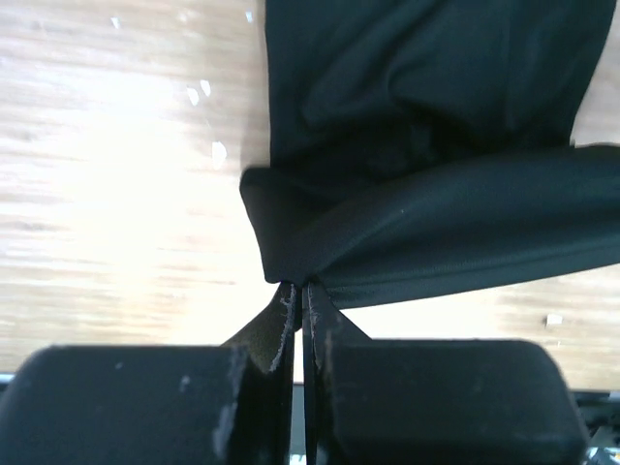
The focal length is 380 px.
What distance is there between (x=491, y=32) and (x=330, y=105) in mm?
113

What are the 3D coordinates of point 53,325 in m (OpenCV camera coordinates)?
(-0.222, 0.079, 0.325)

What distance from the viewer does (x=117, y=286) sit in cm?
31.2

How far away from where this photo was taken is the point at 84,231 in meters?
0.29

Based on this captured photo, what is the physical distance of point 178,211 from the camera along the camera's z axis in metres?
0.29

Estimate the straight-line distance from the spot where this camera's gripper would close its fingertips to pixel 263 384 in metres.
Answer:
0.10

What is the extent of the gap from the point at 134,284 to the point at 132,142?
0.12m

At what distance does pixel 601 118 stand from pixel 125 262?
38.0cm

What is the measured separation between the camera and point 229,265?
0.31 m

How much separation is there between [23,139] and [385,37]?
9.84 inches

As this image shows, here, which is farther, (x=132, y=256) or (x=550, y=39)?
(x=132, y=256)

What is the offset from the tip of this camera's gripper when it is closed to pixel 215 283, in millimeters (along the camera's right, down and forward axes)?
(-76, 23, 169)

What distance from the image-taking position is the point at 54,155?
262 millimetres

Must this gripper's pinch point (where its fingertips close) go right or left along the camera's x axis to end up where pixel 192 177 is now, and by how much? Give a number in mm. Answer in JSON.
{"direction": "left", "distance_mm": 83}

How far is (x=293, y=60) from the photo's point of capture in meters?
0.24

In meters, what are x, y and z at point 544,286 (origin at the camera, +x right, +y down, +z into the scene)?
(0.215, 0.048, 0.347)

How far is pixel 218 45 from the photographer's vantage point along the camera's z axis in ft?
0.78

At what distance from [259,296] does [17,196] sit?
0.638ft

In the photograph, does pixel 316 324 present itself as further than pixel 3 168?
No

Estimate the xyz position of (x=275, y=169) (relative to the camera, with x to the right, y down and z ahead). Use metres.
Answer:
(-0.025, -0.047, 0.272)

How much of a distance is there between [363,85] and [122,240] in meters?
0.21

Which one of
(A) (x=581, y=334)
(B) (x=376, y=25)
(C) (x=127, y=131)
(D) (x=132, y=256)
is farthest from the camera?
(A) (x=581, y=334)

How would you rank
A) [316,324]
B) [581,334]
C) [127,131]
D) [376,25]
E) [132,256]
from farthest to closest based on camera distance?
[581,334], [132,256], [127,131], [376,25], [316,324]

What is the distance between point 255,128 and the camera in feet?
0.87

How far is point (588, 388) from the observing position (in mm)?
417

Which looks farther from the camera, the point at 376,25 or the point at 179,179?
the point at 179,179

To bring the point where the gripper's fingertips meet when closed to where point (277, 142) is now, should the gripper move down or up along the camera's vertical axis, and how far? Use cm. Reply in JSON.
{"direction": "up", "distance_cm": 8.2}
